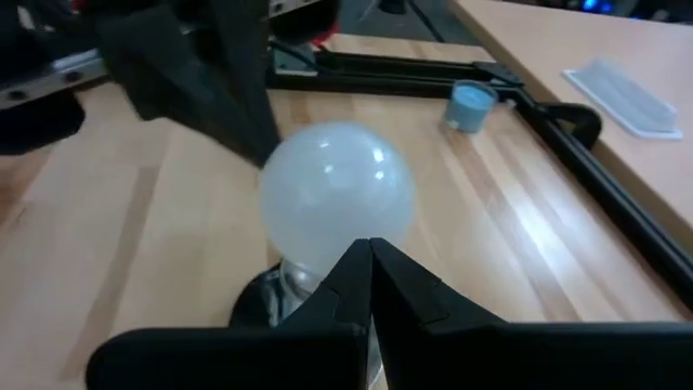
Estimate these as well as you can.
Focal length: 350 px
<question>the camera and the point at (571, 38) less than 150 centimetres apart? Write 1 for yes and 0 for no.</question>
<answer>1</answer>
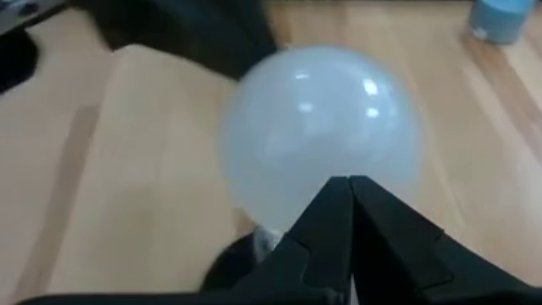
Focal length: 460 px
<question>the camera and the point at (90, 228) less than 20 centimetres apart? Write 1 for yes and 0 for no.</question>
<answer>0</answer>
